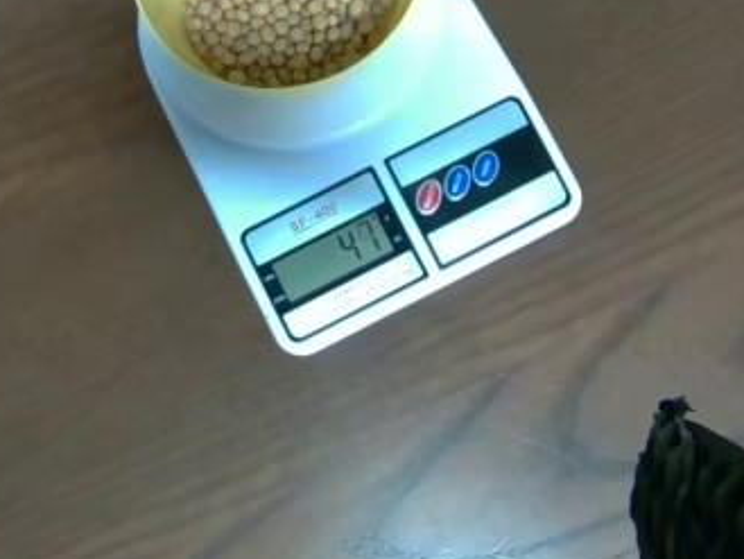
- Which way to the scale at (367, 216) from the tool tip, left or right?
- right
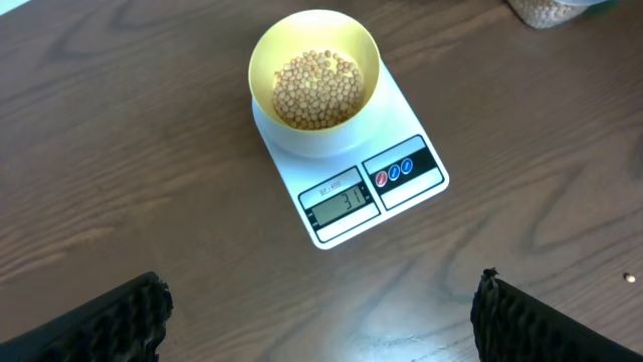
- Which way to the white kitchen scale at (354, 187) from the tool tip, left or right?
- right
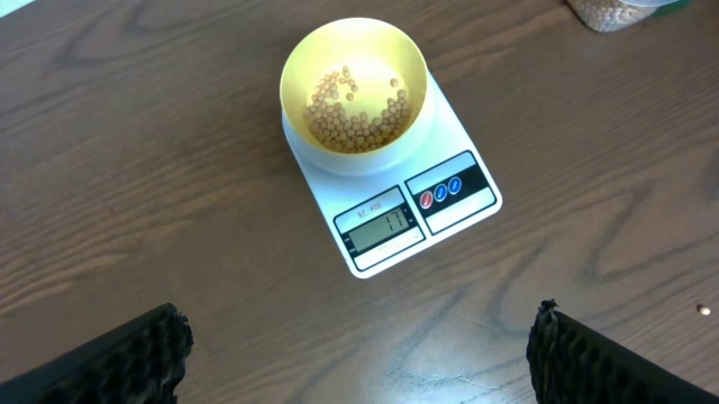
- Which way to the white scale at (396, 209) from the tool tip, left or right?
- right
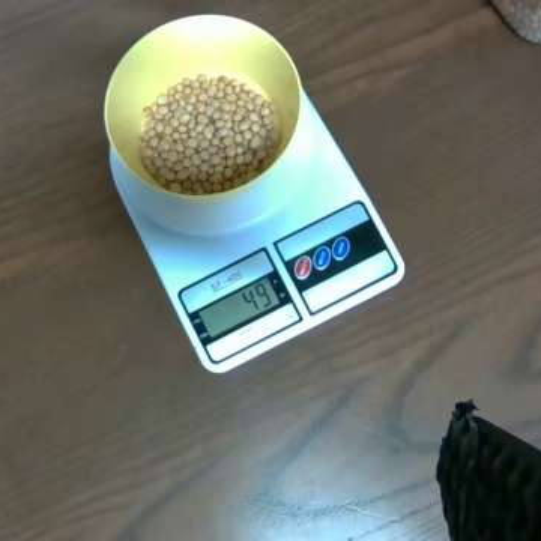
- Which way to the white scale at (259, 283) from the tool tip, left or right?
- right
